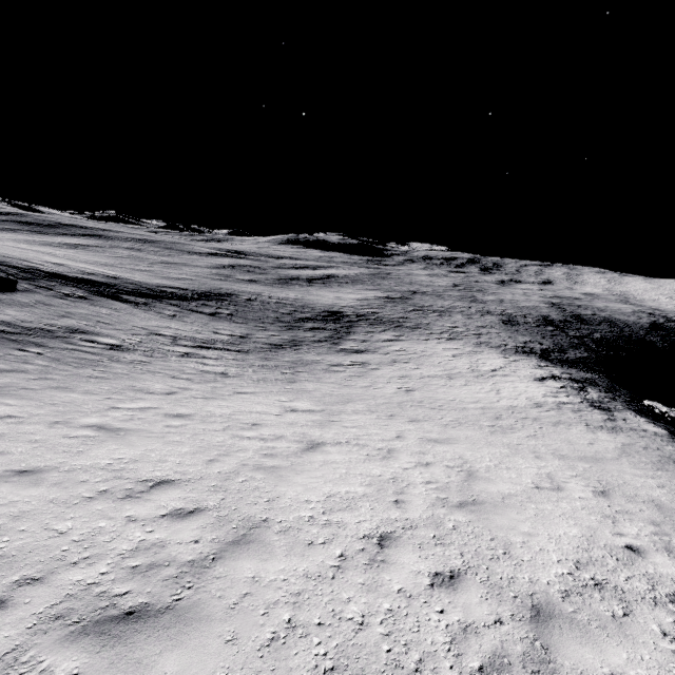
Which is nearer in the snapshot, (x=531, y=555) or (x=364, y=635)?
(x=364, y=635)

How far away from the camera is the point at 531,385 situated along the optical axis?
2033cm

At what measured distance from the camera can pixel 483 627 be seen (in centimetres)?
402

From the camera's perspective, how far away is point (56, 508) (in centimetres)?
505

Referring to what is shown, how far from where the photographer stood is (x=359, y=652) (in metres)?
3.52

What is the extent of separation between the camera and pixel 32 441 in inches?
276

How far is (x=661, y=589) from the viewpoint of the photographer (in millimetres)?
5035

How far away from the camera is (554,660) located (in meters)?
3.69

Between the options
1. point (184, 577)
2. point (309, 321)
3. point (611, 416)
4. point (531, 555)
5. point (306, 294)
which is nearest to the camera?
point (184, 577)

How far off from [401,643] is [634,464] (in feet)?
34.7

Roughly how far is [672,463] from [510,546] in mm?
9357

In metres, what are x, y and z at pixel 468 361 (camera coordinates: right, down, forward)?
(10.17, 1.84, 26.14)

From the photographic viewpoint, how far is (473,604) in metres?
4.34

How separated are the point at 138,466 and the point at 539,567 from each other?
7.30 m

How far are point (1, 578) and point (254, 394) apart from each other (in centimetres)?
1030

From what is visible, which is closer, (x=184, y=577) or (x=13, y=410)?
(x=184, y=577)

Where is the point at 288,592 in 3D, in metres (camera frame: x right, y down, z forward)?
(-0.61, 3.16, 4.19)

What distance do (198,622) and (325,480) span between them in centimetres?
399

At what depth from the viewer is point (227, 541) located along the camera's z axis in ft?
16.4

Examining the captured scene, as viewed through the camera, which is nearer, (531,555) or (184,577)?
(184,577)

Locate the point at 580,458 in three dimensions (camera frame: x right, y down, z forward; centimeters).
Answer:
(743, 369, 1031)

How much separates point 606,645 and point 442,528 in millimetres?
2430

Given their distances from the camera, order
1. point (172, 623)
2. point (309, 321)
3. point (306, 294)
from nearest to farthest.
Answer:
point (172, 623)
point (309, 321)
point (306, 294)
